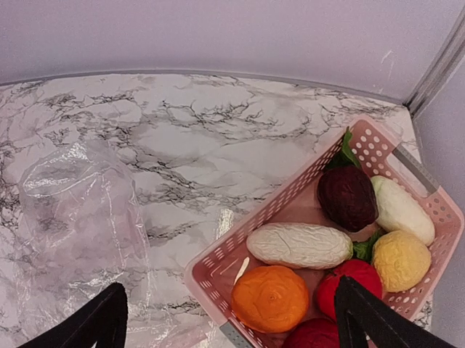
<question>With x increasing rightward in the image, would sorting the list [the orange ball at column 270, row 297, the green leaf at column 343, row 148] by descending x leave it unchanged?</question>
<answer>no</answer>
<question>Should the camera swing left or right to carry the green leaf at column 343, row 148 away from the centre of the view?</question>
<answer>left</answer>
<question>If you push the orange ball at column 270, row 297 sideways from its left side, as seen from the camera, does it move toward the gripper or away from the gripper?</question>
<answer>away from the gripper</answer>
